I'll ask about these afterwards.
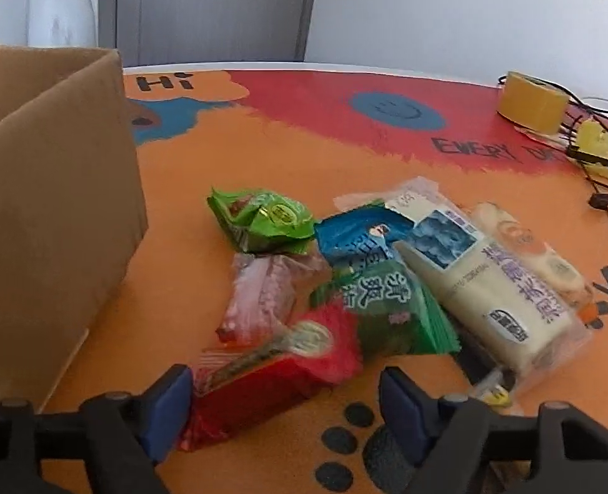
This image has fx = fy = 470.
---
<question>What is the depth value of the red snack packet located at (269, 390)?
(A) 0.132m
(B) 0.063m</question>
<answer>A</answer>
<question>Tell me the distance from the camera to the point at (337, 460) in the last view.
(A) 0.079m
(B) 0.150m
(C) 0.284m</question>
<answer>B</answer>
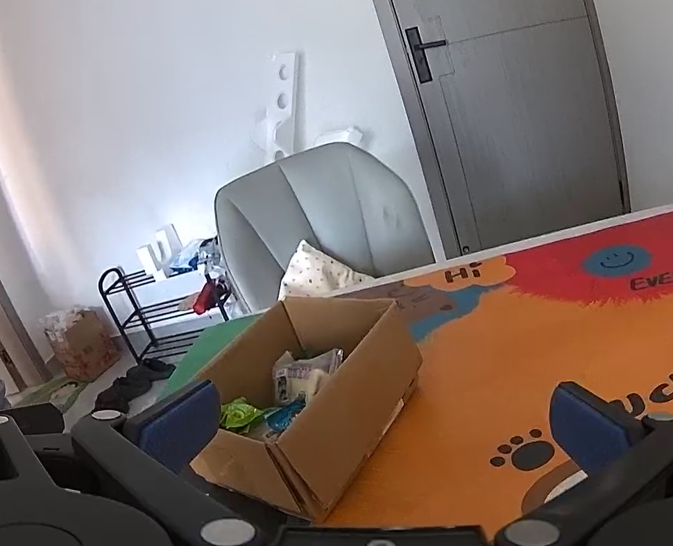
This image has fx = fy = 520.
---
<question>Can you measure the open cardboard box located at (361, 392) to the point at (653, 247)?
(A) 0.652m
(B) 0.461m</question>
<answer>B</answer>
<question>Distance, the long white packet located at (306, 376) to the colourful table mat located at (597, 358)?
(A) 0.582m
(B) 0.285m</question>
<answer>B</answer>
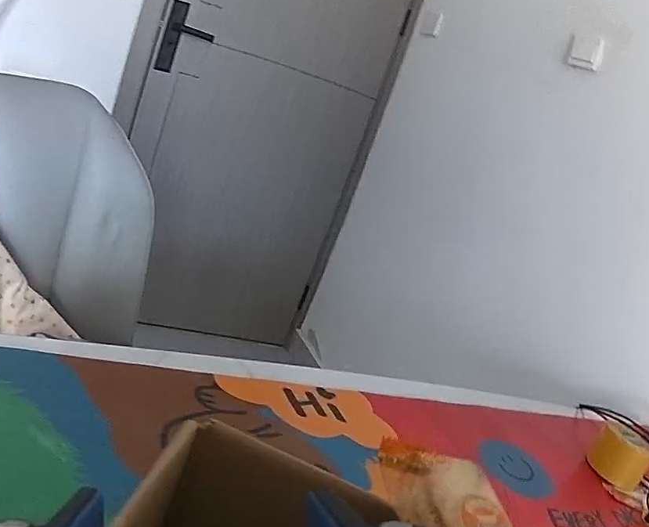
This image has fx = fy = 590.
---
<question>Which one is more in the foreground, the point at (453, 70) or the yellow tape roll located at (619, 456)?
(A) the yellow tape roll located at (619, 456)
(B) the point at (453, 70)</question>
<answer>A</answer>
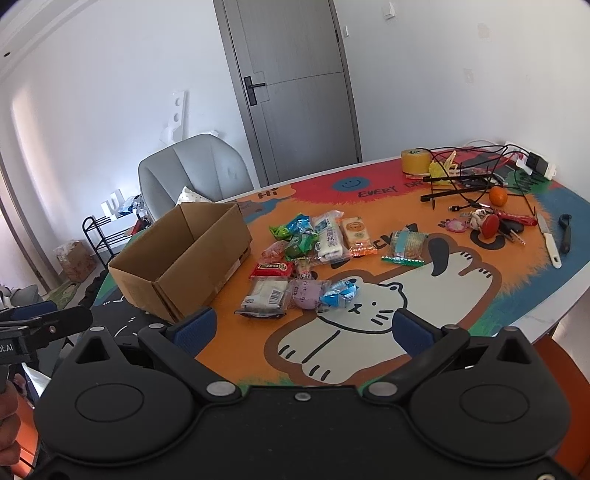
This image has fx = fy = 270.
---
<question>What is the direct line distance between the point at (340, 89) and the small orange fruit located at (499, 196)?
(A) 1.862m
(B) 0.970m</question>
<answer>A</answer>
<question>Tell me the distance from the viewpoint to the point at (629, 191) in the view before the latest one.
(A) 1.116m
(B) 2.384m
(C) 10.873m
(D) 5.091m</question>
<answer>A</answer>
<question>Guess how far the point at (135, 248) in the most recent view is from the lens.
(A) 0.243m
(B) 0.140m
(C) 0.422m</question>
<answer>C</answer>
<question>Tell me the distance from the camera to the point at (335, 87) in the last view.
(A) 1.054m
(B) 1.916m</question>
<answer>B</answer>
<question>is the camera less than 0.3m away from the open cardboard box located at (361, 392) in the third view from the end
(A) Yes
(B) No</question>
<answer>B</answer>
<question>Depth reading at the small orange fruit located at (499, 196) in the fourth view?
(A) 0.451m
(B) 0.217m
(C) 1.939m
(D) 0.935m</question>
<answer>A</answer>
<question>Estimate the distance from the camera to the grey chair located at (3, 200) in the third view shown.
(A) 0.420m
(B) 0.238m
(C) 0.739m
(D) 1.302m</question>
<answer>C</answer>
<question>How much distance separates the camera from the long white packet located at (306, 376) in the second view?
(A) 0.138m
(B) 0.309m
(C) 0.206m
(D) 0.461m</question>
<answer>D</answer>
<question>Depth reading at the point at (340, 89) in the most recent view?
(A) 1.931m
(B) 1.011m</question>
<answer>A</answer>
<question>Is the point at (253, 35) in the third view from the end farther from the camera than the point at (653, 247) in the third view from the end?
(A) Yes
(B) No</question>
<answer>A</answer>
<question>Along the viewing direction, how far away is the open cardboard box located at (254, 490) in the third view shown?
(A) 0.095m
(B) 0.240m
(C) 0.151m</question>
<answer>B</answer>
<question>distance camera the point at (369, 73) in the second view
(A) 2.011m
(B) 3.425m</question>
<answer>A</answer>
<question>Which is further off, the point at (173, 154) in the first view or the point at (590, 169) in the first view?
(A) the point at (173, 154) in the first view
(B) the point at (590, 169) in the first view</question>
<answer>B</answer>
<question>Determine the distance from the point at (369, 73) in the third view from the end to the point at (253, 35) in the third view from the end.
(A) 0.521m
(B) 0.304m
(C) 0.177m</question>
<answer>A</answer>
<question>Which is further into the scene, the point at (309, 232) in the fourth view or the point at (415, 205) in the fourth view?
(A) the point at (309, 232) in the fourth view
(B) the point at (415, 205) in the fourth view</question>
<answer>B</answer>
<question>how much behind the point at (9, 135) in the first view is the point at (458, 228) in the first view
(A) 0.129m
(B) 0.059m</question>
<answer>A</answer>
